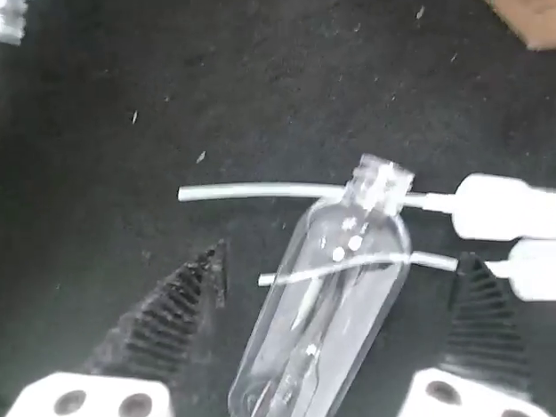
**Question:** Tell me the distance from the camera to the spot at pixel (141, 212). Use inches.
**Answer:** 6.2

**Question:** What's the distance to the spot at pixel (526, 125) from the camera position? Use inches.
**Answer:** 6.2

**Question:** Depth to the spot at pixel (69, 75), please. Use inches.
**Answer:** 5.7

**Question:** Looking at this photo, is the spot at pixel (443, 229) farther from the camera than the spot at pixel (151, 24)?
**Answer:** yep

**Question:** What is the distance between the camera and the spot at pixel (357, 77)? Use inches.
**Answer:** 5.9

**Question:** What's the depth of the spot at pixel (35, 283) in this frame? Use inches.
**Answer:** 6.4

